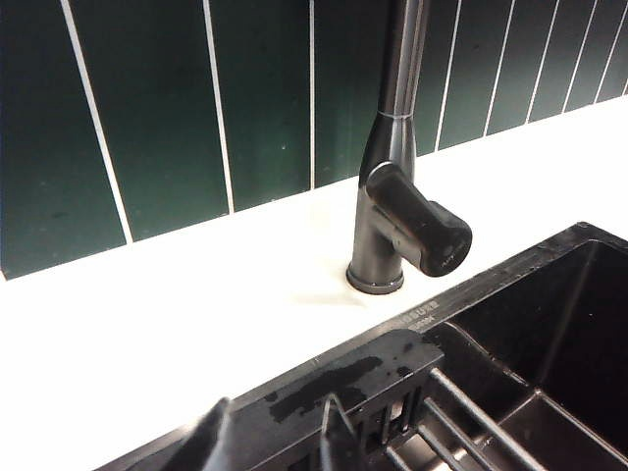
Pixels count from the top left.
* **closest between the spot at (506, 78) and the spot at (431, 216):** spot at (431, 216)
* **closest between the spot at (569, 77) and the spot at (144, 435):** spot at (144, 435)
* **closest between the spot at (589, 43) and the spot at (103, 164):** spot at (103, 164)
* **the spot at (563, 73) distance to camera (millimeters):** 536
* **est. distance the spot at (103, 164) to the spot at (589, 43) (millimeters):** 559
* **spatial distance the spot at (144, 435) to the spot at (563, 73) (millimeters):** 572
